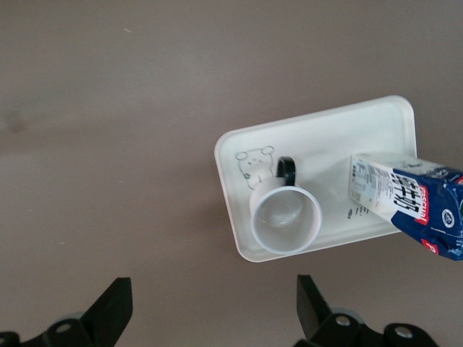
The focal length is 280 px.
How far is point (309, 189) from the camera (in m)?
0.449
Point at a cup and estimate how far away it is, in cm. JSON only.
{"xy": [285, 211], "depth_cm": 45.5}
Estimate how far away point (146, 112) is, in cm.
41.7
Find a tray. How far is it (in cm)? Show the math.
Position in the image: (320, 140)
Endpoints: (309, 114), (338, 245)
Size in pixels = √((338 - 309)² + (245 - 114)²) = 134 px
Actual size ≈ 22.0 cm
Depth = focal length × actual size / size in pixels = 280 × 22.0 / 134 = 46.0 cm
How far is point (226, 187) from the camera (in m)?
0.441
